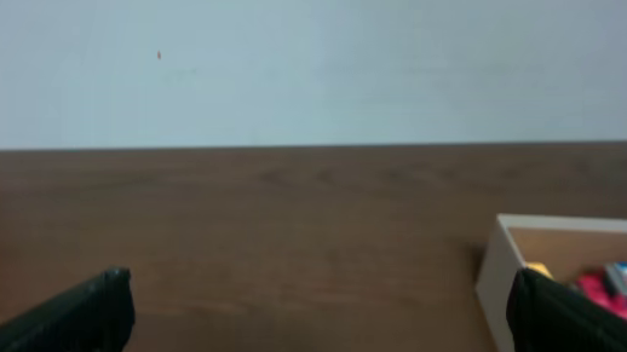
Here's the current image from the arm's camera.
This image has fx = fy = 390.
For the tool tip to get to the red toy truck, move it 27.6 cm to the right, 19.2 cm down and 18.6 cm forward.
